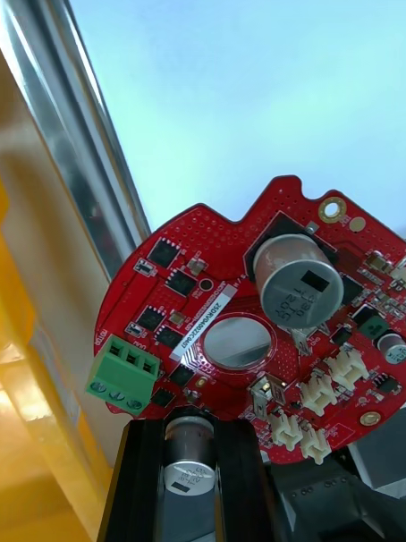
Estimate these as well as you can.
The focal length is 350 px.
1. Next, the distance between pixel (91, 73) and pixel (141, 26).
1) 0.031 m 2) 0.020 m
1) 0.031 m
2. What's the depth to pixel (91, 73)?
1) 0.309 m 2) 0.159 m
2) 0.159 m
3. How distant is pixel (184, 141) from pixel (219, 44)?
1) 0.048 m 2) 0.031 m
1) 0.048 m
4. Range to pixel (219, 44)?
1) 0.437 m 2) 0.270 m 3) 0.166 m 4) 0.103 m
3) 0.166 m
